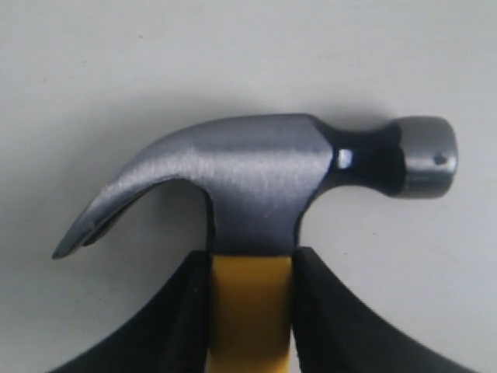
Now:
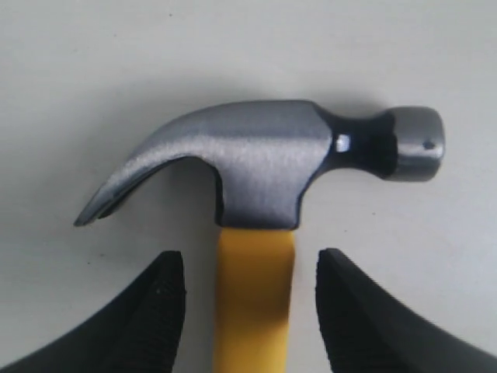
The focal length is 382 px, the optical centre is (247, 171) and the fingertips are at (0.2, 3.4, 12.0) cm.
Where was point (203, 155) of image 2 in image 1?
[191, 176]
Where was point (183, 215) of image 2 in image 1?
[173, 243]
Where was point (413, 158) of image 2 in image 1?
[423, 173]
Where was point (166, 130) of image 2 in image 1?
[151, 152]
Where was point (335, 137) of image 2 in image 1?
[335, 153]
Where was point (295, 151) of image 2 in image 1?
[292, 170]
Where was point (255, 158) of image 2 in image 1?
[248, 179]
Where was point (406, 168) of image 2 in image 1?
[416, 184]
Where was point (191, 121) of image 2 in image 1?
[177, 141]
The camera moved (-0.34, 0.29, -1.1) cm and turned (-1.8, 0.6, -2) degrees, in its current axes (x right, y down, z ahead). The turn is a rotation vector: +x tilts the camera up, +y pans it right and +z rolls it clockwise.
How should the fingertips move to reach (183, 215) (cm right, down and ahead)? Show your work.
Same point in image 1: (173, 243)
Lens distortion: small
Corrected for the turn = (173, 243) rotated by (1.8, -0.6, 2) degrees = (167, 228)
Shift in x = 167 - 183 = -16 px
Pixels from centre = 167 - 247 = -80 px
Depth = (focal length * move right - pixels from centre * move ahead) / shift = (382 * (-0.34) - (-80) * (-1.1)) / (-16) = (-129.88 - 88) / (-16) = -217.88 / (-16) = 13.6 cm
Right of the camera = (x - centre x) * depth / focal length = (183 - 247) * 13.6 / 382 = -2.3 cm
Down from the camera = (y - centre y) * depth / focal length = (215 - 171) * 13.6 / 382 = 1.6 cm
From the fingertips = (right, down, depth) - fingertips = (-2.3, 1.6, 13.6) - (0.2, 3.4, 12.0) = (-2.5, -1.8, 1.6) cm
Between the fingers? no
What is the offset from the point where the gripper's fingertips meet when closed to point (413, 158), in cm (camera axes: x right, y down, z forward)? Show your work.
Same point in image 1: (423, 173)
Lens distortion: small
Corrected for the turn = (423, 173) rotated by (1.8, -0.6, 2) degrees = (418, 167)
Shift in y = 167 - 158 = 9 px, too small to triangulate
Depth ~ 10.4 cm
Right of the camera = (x - centre x) * depth / focal length = (413 - 247) * 10.4 / 382 = 4.5 cm
Down from the camera = (y - centre y) * depth / focal length = (158 - 171) * 10.4 / 382 = -0.4 cm
From the fingertips = (right, down, depth) - fingertips = (4.5, -0.4, 10.4) - (0.2, 3.4, 12.0) = (4.3, -3.8, -1.6) cm
Between the fingers? no
